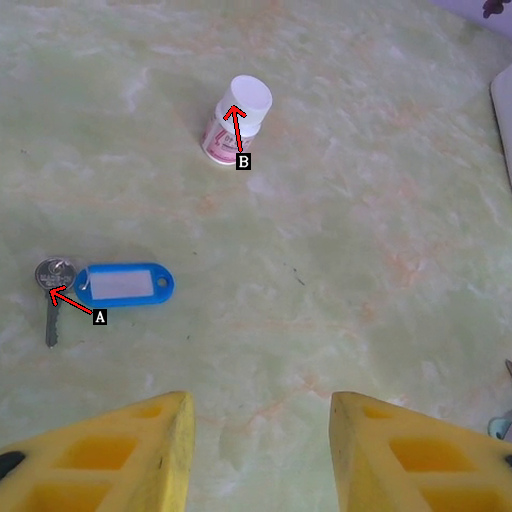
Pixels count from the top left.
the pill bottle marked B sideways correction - Left 17 mm.
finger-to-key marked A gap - 140 mm.
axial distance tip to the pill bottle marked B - 172 mm.
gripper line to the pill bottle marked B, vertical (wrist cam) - Up 31 mm.
